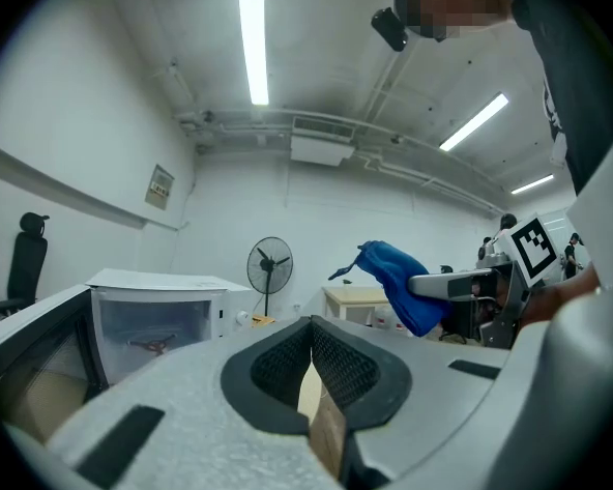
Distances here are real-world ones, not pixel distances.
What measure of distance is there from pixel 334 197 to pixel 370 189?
2.481 ft

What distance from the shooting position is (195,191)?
2380mm

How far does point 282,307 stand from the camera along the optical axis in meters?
2.333

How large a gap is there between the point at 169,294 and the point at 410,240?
3.411 m

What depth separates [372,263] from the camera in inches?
7.83

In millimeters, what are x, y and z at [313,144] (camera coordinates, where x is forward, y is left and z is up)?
(2116, -104, 1523)

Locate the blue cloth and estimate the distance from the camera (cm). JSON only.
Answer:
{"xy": [398, 283], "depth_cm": 18.4}

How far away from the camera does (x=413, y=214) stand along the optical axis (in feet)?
9.268

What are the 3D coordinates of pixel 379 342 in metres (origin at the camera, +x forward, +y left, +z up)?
(0.067, -0.036, -0.049)

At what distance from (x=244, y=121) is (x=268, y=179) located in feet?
3.465

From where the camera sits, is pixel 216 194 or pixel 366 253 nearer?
pixel 366 253

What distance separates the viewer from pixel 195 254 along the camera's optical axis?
2254mm

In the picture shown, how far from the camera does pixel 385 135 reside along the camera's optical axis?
2.260 metres

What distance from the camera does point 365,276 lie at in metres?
2.591

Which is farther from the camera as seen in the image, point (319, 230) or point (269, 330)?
point (319, 230)

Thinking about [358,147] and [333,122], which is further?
[358,147]

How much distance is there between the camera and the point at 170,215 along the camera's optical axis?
198.3 centimetres

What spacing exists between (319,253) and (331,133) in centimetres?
183.7
